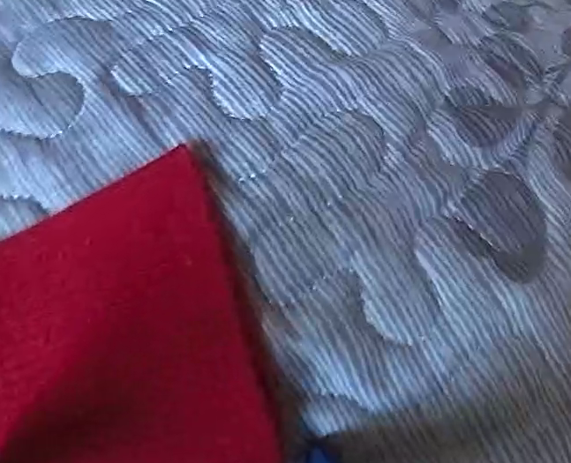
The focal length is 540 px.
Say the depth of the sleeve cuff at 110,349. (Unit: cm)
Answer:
11.2 cm.
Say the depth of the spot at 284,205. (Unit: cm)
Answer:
12.2 cm.
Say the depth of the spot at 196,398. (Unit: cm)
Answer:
10.8 cm.
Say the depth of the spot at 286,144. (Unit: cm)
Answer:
12.7 cm.
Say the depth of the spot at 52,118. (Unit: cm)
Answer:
13.2 cm.
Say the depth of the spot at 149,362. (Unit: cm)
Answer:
11.1 cm.
